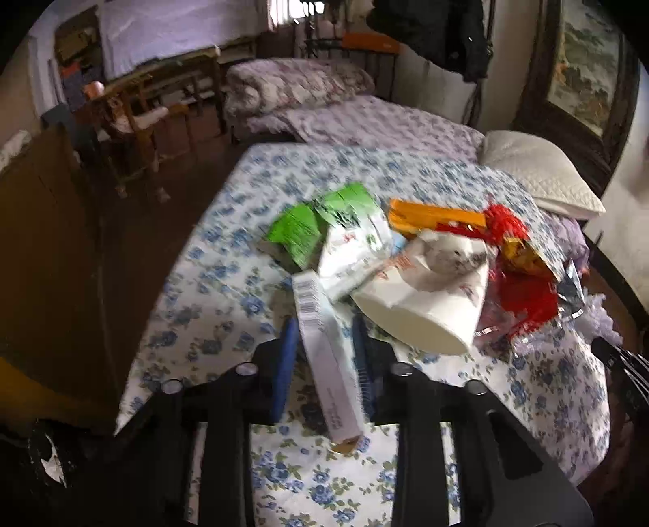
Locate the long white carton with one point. x=325, y=361
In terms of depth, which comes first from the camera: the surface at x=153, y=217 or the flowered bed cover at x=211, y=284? flowered bed cover at x=211, y=284
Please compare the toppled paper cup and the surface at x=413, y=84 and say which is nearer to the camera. toppled paper cup
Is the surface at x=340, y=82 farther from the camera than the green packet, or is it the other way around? surface at x=340, y=82
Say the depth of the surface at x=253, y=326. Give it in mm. 182
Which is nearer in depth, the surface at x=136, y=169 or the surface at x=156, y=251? surface at x=156, y=251
